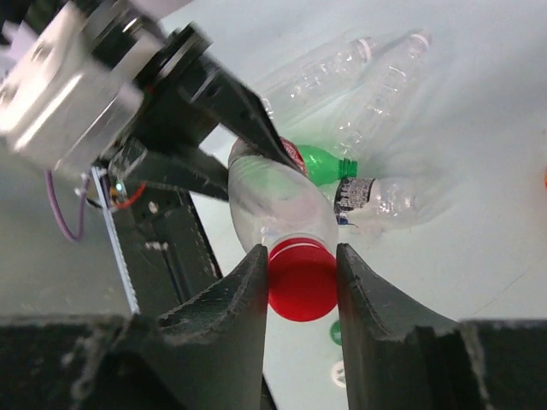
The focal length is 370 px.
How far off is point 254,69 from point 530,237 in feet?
1.496

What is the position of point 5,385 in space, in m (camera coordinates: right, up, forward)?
(-0.023, -0.016, 0.033)

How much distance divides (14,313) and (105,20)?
1.921 feet

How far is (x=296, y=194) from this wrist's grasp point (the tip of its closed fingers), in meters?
0.050

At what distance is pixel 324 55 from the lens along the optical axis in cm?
55.4

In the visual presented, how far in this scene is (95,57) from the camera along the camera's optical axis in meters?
0.126

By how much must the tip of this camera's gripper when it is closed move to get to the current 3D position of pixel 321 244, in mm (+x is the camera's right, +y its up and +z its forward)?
(9, 1, 6)

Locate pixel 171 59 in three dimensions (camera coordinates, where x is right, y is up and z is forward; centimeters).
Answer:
(-4.8, 6.9, 17.8)

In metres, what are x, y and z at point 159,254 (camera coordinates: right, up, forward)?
(-0.159, -0.069, 0.531)

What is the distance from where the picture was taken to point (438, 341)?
34mm

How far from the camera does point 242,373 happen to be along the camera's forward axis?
0.246ft

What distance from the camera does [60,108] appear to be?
0.125m

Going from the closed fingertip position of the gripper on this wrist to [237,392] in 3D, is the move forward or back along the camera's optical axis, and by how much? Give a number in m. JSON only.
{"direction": "back", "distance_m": 0.078}

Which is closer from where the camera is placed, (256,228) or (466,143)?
(256,228)

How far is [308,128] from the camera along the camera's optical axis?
53.1cm

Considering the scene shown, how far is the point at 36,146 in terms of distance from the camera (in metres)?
0.129

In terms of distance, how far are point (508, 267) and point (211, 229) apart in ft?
1.248

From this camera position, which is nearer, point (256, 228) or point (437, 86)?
point (256, 228)

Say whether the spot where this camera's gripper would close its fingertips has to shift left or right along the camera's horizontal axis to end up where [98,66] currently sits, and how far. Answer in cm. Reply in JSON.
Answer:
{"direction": "left", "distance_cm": 6.9}

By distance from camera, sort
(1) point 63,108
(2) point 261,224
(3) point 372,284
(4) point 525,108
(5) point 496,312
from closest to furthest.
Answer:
(3) point 372,284, (1) point 63,108, (2) point 261,224, (5) point 496,312, (4) point 525,108

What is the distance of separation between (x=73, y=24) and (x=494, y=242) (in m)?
0.450

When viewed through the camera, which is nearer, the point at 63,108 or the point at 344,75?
the point at 63,108

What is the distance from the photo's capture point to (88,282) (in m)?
0.550

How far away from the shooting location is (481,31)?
0.503m

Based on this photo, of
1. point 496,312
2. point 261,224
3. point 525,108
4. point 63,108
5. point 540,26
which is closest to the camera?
point 63,108

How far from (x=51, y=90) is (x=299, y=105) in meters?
0.449
